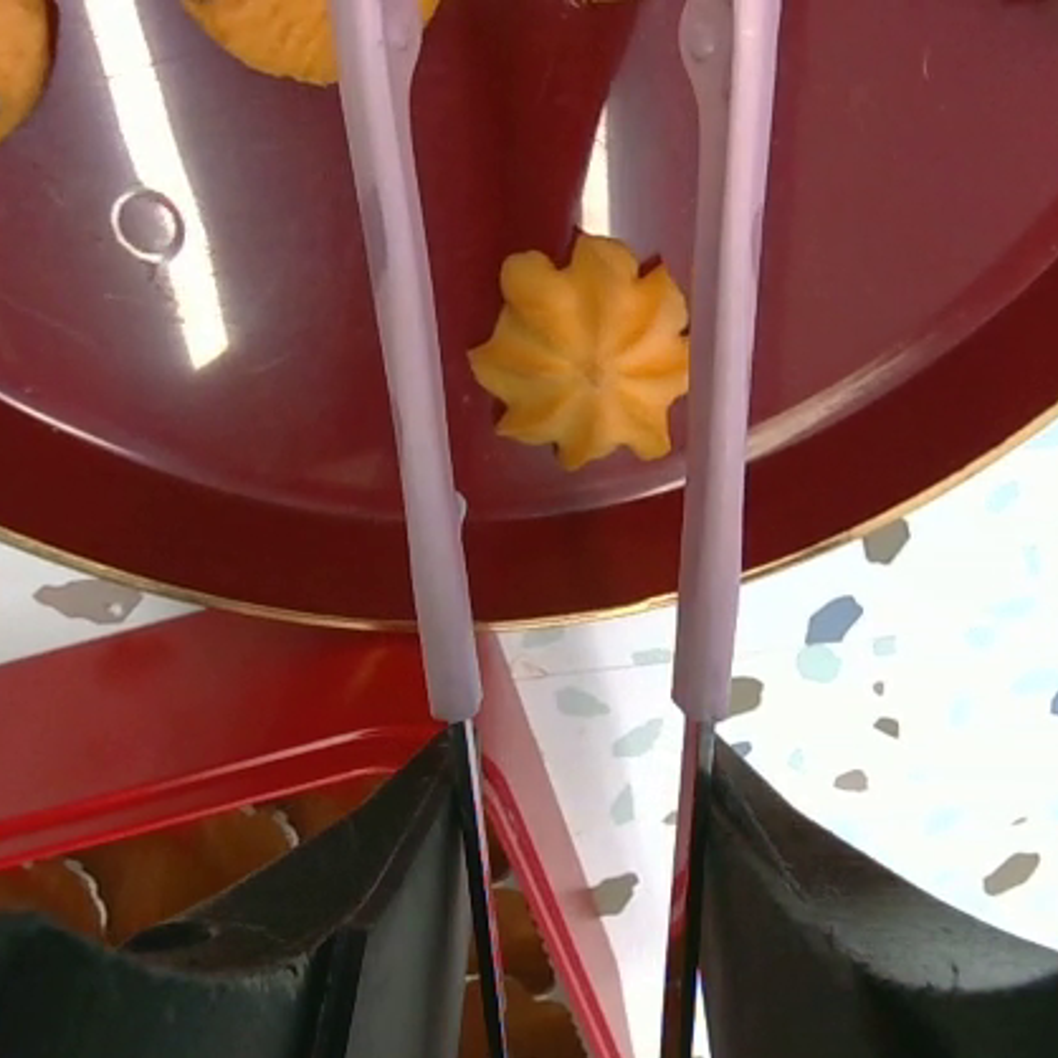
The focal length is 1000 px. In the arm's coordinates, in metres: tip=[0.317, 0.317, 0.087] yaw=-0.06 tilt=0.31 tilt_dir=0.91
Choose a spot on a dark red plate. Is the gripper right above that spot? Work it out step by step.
Dark red plate: at (94, 335)
Where the gripper would land: (527, 525)
Gap right in the image ≈ -0.074 m
Gap up in the image ≈ 0.042 m
Image right, in the arm's axes = (cos(yaw), sin(yaw)) = (cos(-0.06), sin(-0.06)) = (0.998, -0.060)
Image up, in the arm's axes = (-sin(yaw), cos(yaw)) = (0.060, 0.998)
Move = gap right × image right + gap up × image up = -0.074 × (0.998, -0.060) + 0.042 × (0.060, 0.998) = (-0.071, 0.046) m
New position = tip + move = (0.317, 0.317) + (-0.071, 0.046) = (0.246, 0.363) m
Distance to move = √((-0.071)² + 0.046²) = 0.085 m
Lined up (within 0.02 m)? 0.085 ≥ 0.02, so no
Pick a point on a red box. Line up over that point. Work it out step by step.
Red box: at (201, 715)
Where the gripper would land: (527, 525)
Gap right in the image ≈ -0.065 m
Gap up in the image ≈ -0.020 m
Image right, in the arm's axes = (cos(yaw), sin(yaw)) = (cos(-0.06), sin(-0.06)) = (0.998, -0.060)
Image up, in the arm's axes = (-sin(yaw), cos(yaw)) = (0.060, 0.998)
Move = gap right × image right + gap up × image up = -0.065 × (0.998, -0.060) + (-0.020) × (0.060, 0.998) = (-0.066, -0.016) m
New position = tip + move = (0.317, 0.317) + (-0.066, -0.016) = (0.251, 0.301) m
Distance to move = √((-0.066)² + (-0.016)²) = 0.068 m
Lined up already (within 0.02 m)? 0.068 ≥ 0.02, so no
